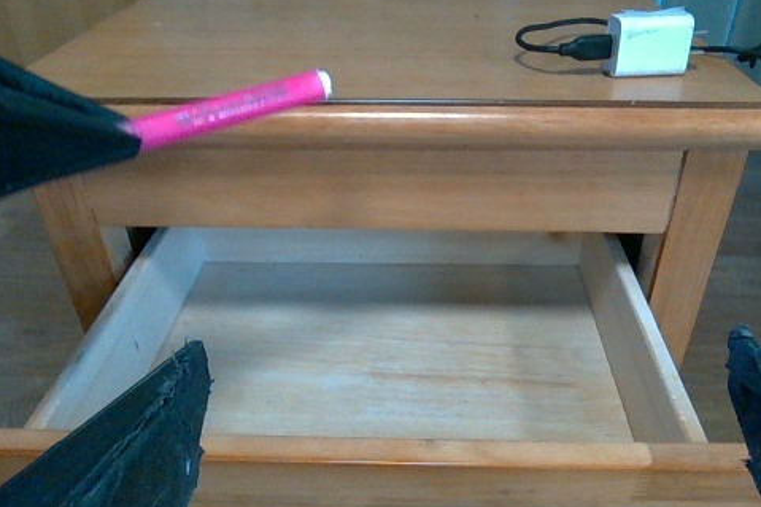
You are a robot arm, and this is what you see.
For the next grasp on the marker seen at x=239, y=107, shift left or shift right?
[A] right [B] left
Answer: B
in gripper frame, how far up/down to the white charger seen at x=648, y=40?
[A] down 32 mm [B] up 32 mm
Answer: A
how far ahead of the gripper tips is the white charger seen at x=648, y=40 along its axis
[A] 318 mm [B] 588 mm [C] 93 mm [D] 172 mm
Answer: A
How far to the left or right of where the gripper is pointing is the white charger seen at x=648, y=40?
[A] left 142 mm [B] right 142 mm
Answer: B
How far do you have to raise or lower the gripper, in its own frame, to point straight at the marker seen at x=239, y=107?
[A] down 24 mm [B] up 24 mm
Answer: A
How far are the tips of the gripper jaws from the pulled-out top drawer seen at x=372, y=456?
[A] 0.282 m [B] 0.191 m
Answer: B
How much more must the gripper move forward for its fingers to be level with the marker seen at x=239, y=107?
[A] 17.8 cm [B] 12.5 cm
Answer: A
